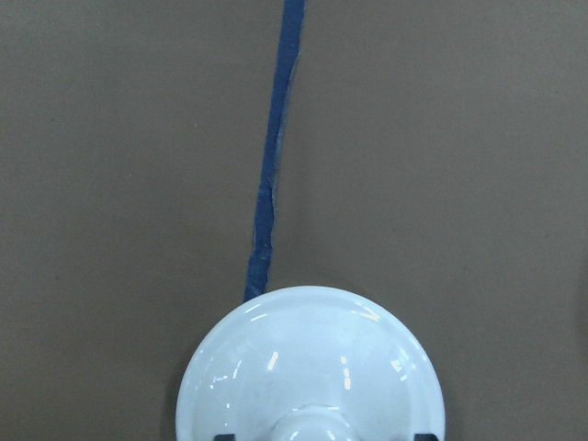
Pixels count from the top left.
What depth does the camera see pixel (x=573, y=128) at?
191 mm
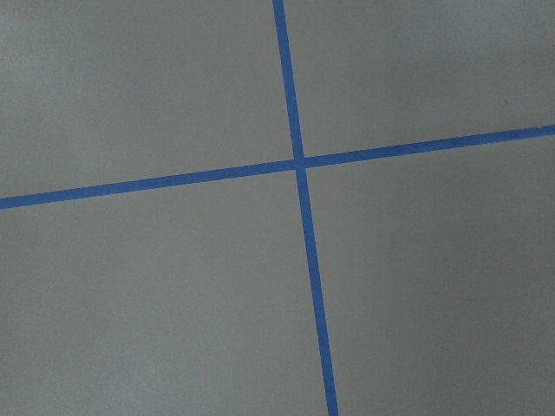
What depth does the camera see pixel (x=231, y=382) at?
390 mm
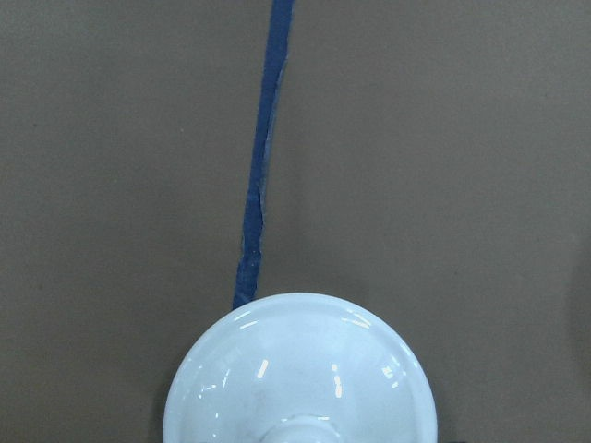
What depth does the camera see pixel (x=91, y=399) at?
185 mm
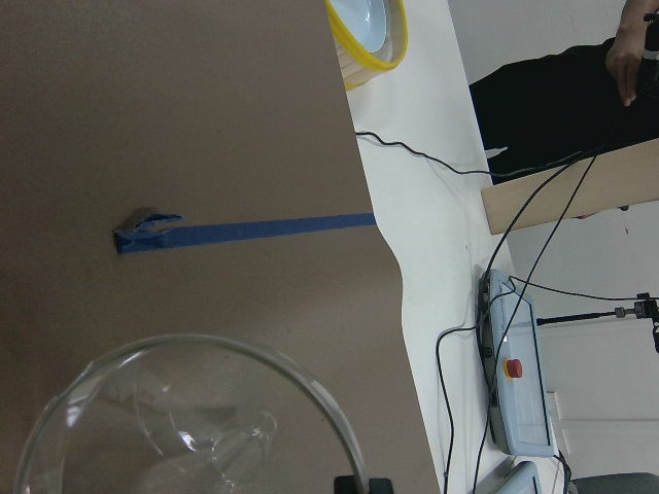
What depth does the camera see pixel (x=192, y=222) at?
247 mm
